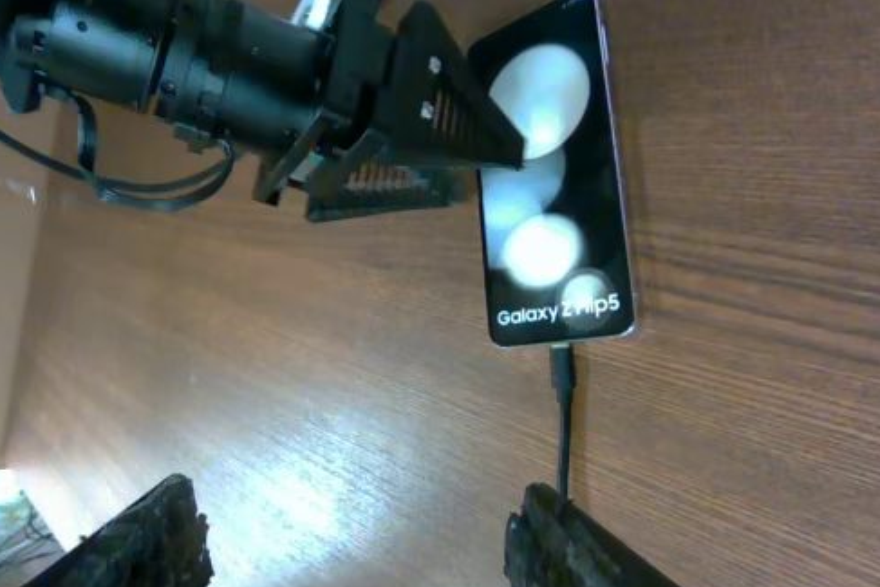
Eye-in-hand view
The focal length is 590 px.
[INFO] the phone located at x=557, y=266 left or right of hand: Right.
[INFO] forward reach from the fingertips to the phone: 18.0cm.
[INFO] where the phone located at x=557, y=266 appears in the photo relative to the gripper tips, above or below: Above.
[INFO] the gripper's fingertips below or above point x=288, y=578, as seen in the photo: Above.
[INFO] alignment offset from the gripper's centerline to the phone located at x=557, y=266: 8.9cm to the right; 3.0cm down.
